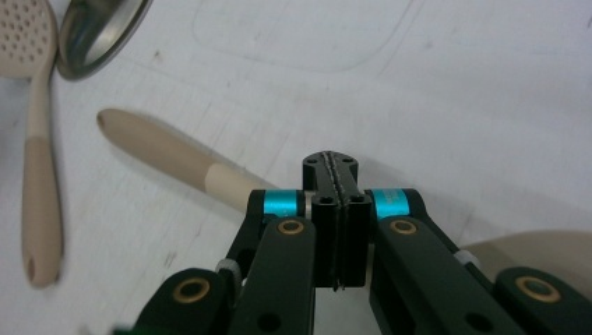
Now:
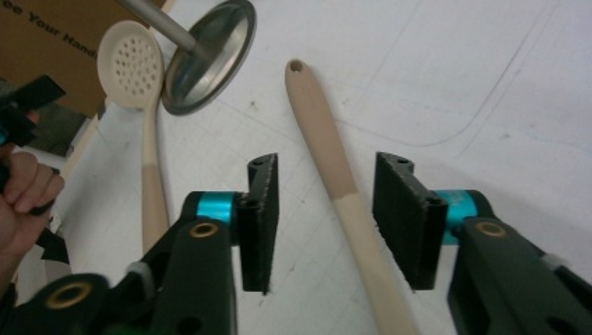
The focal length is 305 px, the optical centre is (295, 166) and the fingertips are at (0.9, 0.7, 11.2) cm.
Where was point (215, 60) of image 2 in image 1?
[116, 12]
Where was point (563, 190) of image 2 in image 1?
[491, 96]
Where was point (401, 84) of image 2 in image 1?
[316, 8]
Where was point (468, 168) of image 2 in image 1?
[390, 86]
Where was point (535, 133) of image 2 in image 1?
[458, 38]
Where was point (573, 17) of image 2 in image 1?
out of view
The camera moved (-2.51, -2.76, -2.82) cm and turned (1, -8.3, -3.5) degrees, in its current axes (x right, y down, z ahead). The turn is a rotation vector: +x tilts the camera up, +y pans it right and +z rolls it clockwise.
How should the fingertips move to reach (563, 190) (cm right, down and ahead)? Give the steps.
In image 1: (491, 96)
Lens distortion: small
Without the rotation = (491, 96) rotated by (-1, 8.3, 3.5) degrees = (564, 109)
Parallax in y = 109 − 190 = -81 px
Pixels from centre = 109 − 166 = -57 px
Depth = (focal length × move down − pixels from centre × move ahead) / parallax = (305 × (-2.76) − (-57) × (-2.82)) / (-81) = (-841.8 − 160.74) / (-81) = -1002.54 / (-81) = 12.4 cm
Right of the camera = (x − centre x) × depth / focal length = (563 − 295) × 12.4 / 305 = 10.9 cm
Down from the camera = (y − centre y) × depth / focal length = (190 − 166) × 12.4 / 305 = 1.0 cm
Offset = (right, down, depth) − fingertips = (10.9, 1.0, 12.4) − (0.9, 0.7, 11.2) = (10.0, 0.3, 1.2) cm
Would closing now pinch that exact spot? no
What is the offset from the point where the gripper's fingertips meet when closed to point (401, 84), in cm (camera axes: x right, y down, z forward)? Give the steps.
In image 1: (316, 8)
Lens distortion: small
Without the rotation = (316, 8) rotated by (-1, 8.3, 3.5) degrees = (370, 14)
Parallax in y = 14 − 84 = -70 px
Pixels from centre = 14 − 166 = -152 px
Depth = (focal length × move down − pixels from centre × move ahead) / parallax = (305 × (-2.76) − (-152) × (-2.82)) / (-70) = (-841.8 − 428.64) / (-70) = -1270.44 / (-70) = 18.1 cm
Right of the camera = (x − centre x) × depth / focal length = (401 − 295) × 18.1 / 305 = 6.3 cm
Down from the camera = (y − centre y) × depth / focal length = (84 − 166) × 18.1 / 305 = -4.9 cm
Offset = (right, down, depth) − fingertips = (6.3, -4.9, 18.1) − (0.9, 0.7, 11.2) = (5.4, -5.6, 6.9) cm
Would closing now pinch that exact spot? no
